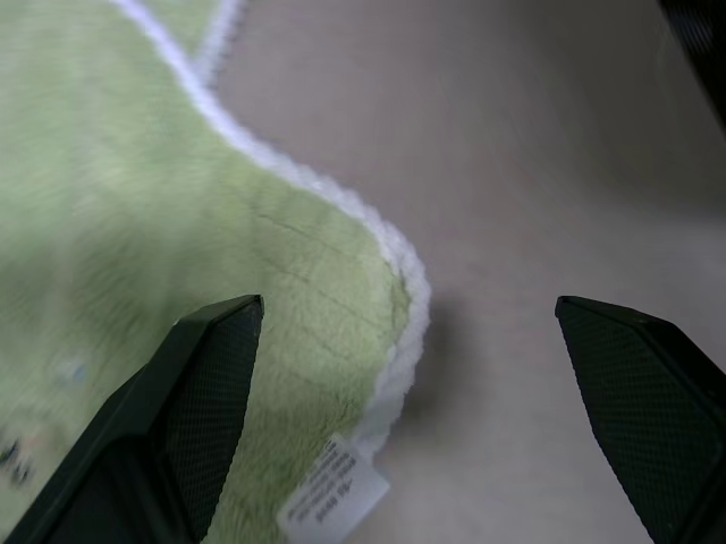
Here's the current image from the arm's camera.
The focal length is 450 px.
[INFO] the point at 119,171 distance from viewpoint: 16cm
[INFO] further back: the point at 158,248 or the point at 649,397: the point at 158,248
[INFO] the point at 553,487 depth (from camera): 13cm
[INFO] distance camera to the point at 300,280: 15cm
